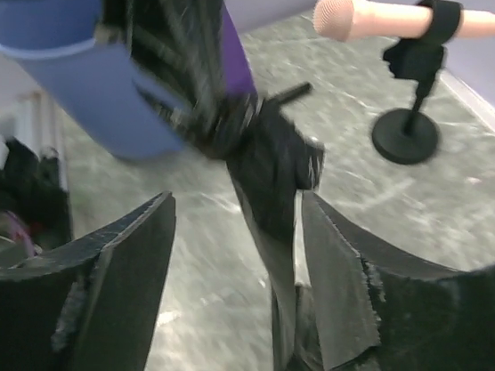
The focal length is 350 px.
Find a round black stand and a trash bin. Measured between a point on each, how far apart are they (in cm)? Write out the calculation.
Round black stand: pixel (401, 146), depth ≈ 56.7 cm
Trash bin: pixel (44, 32), depth ≈ 52.9 cm
Offset in the image plane ≈ 58.5 cm
Depth offset = 56.7 - 52.9 = 3.8 cm
Total distance = √(offset in the image plane² + depth offset²) = √(58.5² + 3.8²) = 58.6 cm
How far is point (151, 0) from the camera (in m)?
0.20
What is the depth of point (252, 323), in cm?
46.3
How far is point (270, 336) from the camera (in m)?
0.45
